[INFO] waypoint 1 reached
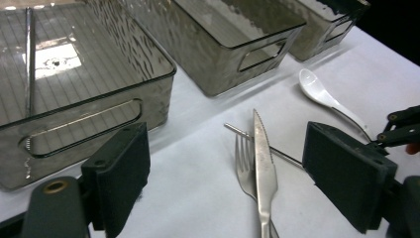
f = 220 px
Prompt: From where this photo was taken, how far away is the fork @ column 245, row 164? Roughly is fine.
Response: Around 22 cm

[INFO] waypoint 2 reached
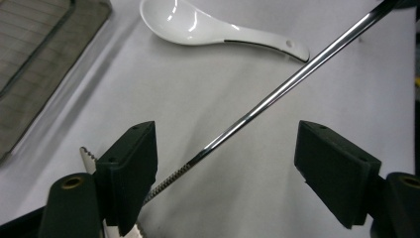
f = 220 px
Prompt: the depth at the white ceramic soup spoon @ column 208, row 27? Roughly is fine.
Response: Around 17 cm

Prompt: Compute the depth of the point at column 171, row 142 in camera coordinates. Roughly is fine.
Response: Around 14 cm

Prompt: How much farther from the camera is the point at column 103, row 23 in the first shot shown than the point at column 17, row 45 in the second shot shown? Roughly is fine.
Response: 13 cm

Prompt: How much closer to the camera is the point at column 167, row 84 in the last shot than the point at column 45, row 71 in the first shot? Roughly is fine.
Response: 8 cm

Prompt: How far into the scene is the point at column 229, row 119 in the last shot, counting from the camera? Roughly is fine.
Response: Around 15 cm

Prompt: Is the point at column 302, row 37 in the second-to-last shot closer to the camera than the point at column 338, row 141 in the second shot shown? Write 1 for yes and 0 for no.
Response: 0

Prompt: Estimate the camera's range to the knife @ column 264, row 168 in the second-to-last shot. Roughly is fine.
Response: Around 22 cm

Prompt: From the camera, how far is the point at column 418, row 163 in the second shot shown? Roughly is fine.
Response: Around 15 cm

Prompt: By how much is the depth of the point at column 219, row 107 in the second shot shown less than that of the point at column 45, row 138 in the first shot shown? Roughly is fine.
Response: 4 cm

